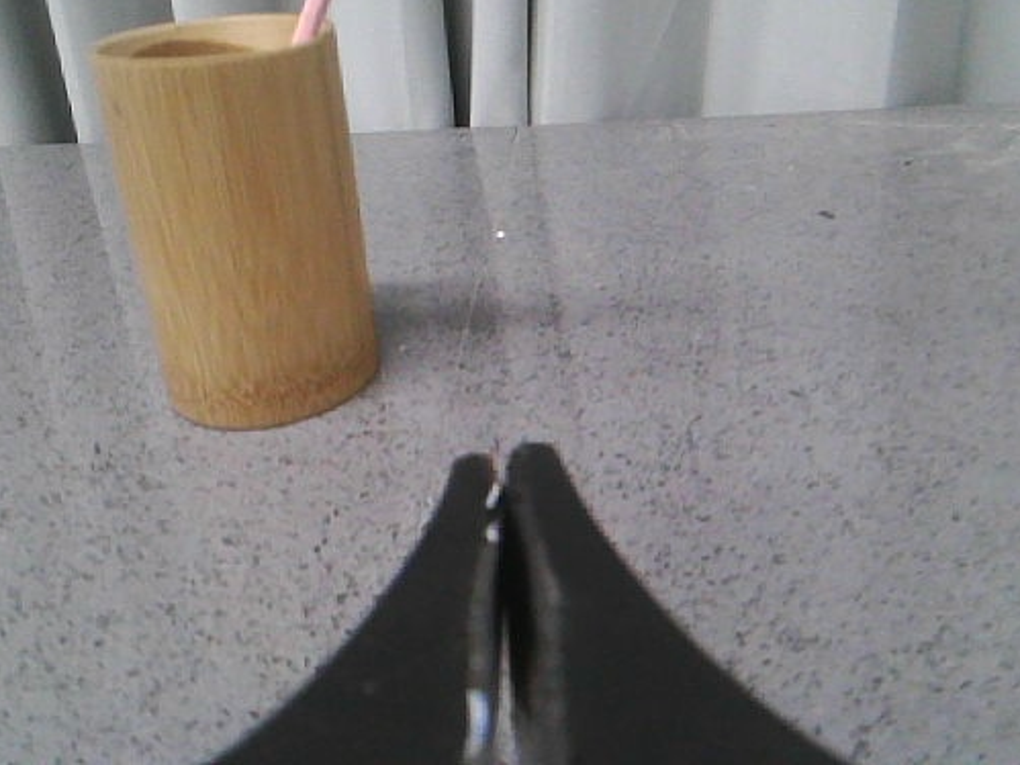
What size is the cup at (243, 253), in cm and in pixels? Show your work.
True size ≈ 14.9 cm
Endpoints: (210, 19), (268, 426)
Size in the image = √((268 - 210)² + (426 - 19)²) = 411 px
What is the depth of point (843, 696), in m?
0.23
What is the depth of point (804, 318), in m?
0.40
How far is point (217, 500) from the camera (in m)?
0.32
